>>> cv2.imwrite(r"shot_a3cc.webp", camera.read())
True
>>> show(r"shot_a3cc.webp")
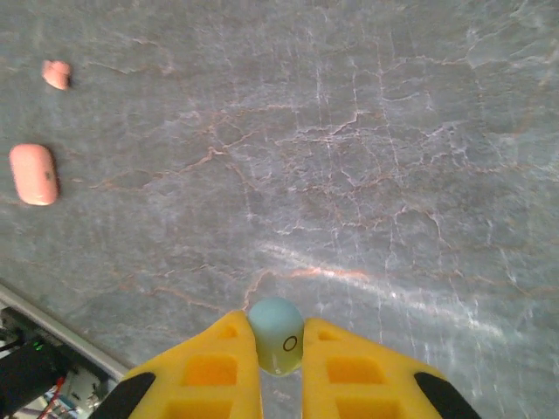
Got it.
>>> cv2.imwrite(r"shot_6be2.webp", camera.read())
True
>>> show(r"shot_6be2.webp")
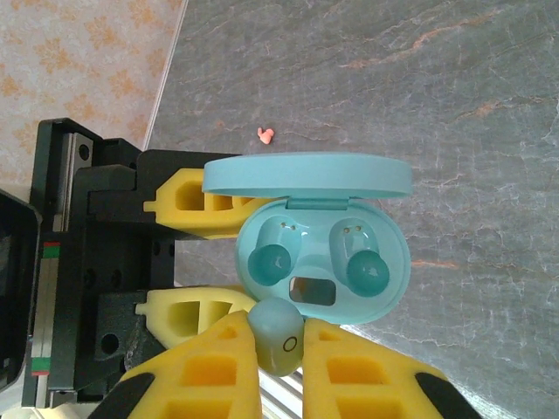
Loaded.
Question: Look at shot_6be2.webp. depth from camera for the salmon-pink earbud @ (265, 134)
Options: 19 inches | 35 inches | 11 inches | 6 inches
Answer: 19 inches

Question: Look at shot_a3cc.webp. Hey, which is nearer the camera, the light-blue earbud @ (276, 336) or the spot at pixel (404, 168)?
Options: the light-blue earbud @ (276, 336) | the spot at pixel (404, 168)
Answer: the light-blue earbud @ (276, 336)

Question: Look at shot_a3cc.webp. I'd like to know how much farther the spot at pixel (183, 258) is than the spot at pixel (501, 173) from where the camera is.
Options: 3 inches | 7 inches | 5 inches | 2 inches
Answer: 5 inches

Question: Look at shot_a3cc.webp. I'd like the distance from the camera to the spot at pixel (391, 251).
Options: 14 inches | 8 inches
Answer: 8 inches

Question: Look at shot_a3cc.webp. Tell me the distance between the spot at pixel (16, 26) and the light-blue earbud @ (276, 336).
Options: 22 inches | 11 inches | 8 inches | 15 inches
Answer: 15 inches

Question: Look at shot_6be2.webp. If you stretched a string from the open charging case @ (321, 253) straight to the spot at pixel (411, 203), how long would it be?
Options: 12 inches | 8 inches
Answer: 12 inches

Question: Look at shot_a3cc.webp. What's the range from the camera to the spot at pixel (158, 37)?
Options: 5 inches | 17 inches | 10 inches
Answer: 10 inches

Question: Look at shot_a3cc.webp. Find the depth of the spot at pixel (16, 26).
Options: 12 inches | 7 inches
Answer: 12 inches

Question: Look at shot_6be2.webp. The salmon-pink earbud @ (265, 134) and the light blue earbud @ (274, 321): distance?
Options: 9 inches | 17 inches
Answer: 17 inches

